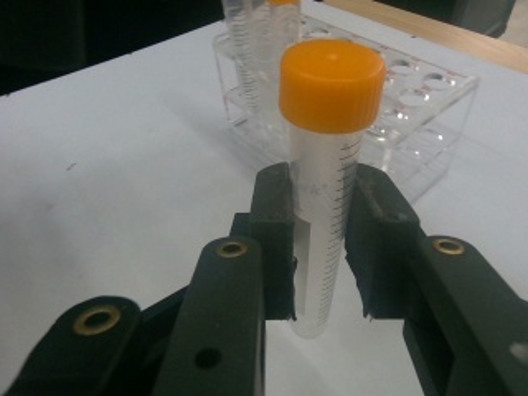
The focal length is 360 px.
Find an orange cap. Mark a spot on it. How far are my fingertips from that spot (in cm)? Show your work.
Where the fingertips would meet: pixel (321, 218), depth: about 11.2 cm
Orange cap: pixel (334, 70), depth: about 5.9 cm
Forward = object depth - fingertip depth = 5.9 - 11.2 = -5.3 cm
Right of the fingertips: about -0.2 cm
Down from the fingertips: about -2.8 cm
Straight-line distance = sqrt(forward^2 + right^2 + down^2) = sqrt((-5.3)^2 + (-0.2)^2 + (-2.8)^2) = 6.0 cm
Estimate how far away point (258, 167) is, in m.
0.263
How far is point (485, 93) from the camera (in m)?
0.316
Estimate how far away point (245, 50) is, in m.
0.234
